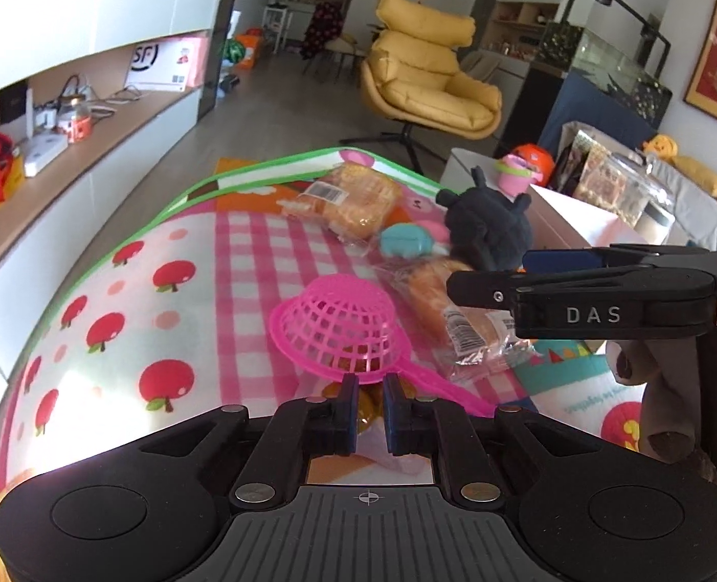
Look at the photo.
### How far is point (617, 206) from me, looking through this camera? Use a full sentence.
The depth of point (617, 206) is 74.8 centimetres.

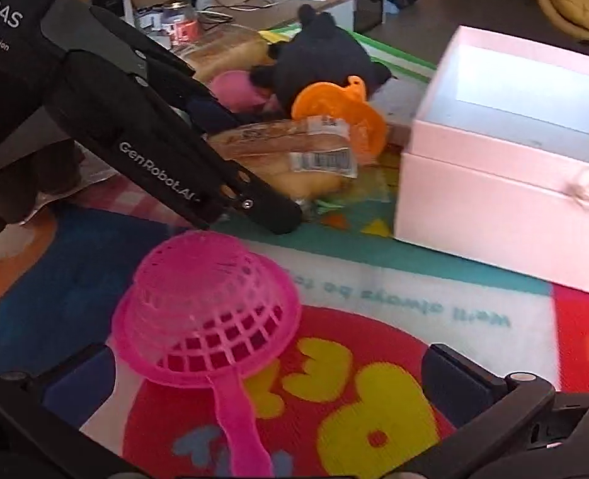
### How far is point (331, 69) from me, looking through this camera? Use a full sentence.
The depth of point (331, 69) is 29.2 centimetres.

